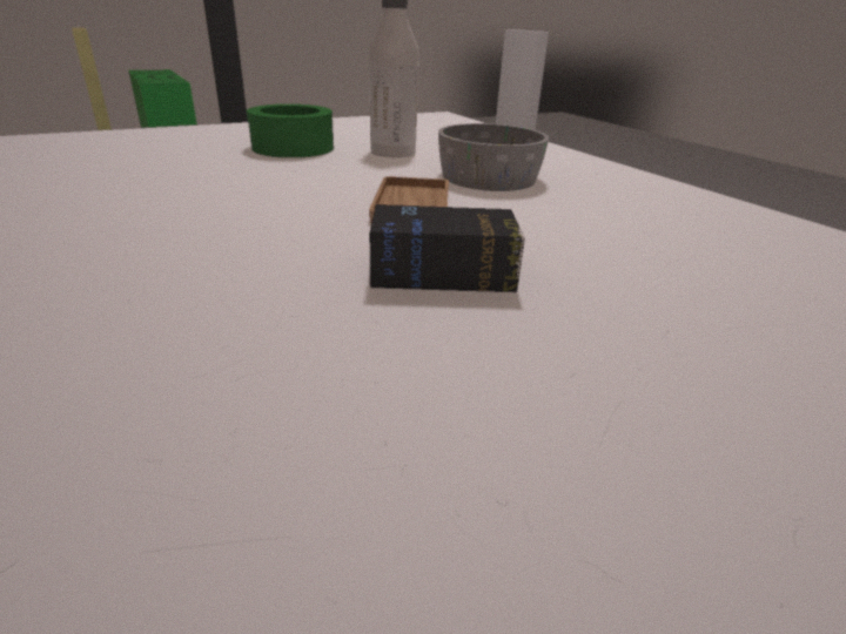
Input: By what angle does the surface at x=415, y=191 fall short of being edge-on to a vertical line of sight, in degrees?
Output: Approx. 89 deg.
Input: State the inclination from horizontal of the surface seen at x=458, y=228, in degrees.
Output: Approx. 0 deg.
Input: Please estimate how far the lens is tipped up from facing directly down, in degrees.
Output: Approx. 60 deg.
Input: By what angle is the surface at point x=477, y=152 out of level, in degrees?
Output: Approx. 86 deg.
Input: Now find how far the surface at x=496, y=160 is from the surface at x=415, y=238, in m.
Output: Approx. 0.25 m.
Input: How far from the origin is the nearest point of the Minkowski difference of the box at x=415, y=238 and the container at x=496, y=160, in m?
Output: Approx. 0.17 m.
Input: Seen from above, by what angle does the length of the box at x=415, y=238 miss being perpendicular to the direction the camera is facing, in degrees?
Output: Approx. 0 deg.
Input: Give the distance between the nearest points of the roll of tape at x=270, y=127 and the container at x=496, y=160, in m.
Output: Approx. 0.16 m.
